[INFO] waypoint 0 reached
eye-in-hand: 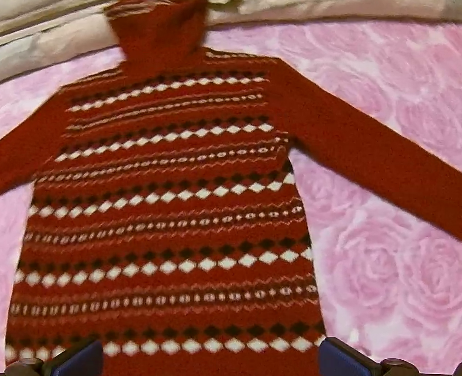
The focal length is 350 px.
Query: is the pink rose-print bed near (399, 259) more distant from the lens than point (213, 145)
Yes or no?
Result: No.
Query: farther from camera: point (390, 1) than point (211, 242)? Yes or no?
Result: Yes.
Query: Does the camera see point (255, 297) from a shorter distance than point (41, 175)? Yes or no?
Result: Yes.
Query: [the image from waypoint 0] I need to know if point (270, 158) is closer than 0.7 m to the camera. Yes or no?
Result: Yes.
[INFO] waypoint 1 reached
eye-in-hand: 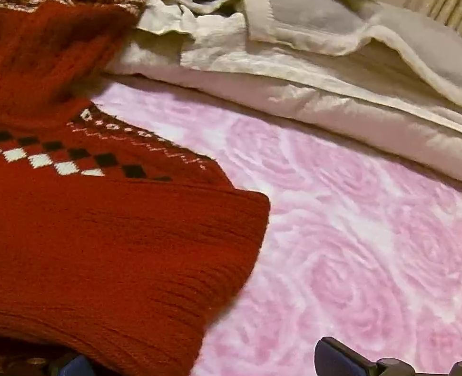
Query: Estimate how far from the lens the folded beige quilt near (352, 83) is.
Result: ~0.374 m.
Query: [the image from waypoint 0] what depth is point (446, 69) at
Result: ~0.577 m.
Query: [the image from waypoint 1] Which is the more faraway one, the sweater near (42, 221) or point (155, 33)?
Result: Point (155, 33).
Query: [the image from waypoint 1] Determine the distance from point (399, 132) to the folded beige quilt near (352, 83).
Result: ~0.088 m.
